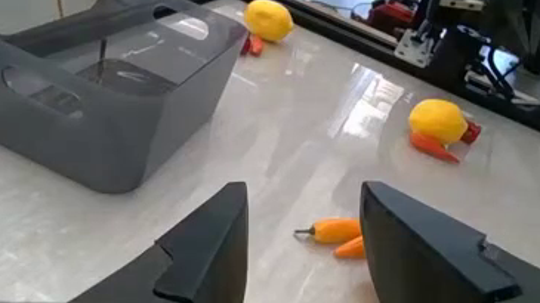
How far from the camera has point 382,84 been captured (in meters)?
0.640

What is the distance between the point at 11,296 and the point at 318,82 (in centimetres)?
42.4

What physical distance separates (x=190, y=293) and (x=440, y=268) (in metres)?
0.036

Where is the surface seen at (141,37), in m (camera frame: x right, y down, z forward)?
(-0.124, -0.110, 0.454)

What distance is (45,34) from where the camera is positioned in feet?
1.279

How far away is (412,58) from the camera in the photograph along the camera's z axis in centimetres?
73.2

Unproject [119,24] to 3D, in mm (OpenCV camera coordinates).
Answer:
(-143, -121, 445)

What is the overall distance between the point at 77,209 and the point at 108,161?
0.035m

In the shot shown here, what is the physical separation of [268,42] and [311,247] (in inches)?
14.80

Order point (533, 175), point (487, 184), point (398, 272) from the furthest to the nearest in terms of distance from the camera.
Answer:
point (533, 175)
point (487, 184)
point (398, 272)

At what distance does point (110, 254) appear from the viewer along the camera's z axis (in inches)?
10.91

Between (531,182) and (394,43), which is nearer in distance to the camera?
(531,182)

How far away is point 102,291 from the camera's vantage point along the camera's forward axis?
0.062 meters

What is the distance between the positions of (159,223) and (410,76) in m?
0.510

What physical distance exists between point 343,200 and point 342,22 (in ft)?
1.548

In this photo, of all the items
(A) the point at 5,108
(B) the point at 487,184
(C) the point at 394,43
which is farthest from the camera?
(C) the point at 394,43

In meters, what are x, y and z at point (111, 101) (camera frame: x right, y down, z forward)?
(-0.089, -0.028, 0.266)

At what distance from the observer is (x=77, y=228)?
28.6 cm

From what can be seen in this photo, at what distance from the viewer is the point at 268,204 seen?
36.1 centimetres

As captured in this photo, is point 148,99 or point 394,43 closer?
point 148,99

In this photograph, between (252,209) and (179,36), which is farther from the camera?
(179,36)

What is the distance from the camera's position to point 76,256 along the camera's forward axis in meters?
0.269

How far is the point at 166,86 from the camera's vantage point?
45.0 cm
